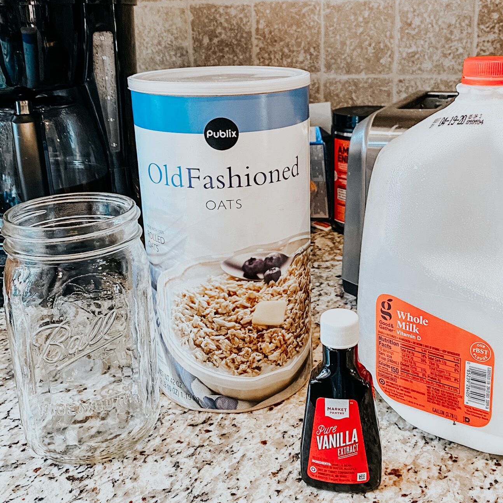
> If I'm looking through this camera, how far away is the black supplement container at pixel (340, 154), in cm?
100.2
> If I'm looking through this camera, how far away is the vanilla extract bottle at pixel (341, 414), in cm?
57.7
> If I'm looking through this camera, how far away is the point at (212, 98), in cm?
59.5
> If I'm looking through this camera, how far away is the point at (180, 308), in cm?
64.1
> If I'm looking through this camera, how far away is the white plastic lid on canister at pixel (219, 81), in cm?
62.2
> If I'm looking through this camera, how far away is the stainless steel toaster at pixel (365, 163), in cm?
78.2
